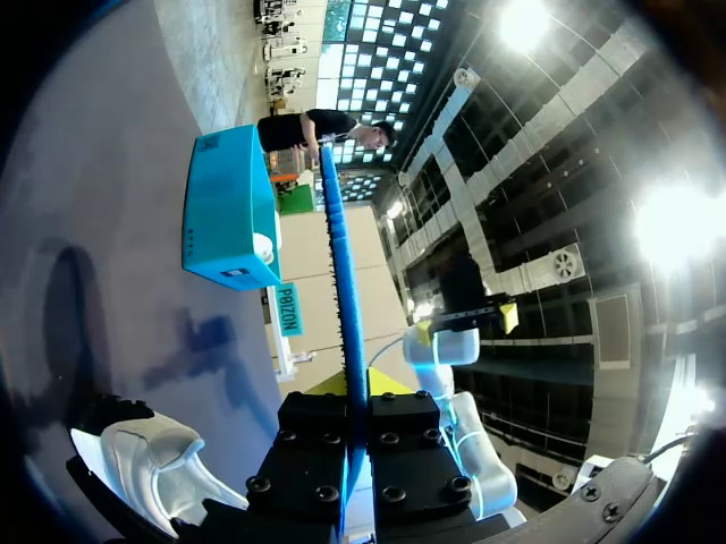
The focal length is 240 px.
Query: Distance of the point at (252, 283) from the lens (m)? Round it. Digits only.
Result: 0.6
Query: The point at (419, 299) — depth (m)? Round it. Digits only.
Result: 7.1
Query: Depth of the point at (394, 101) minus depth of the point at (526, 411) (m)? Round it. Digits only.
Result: 1.5
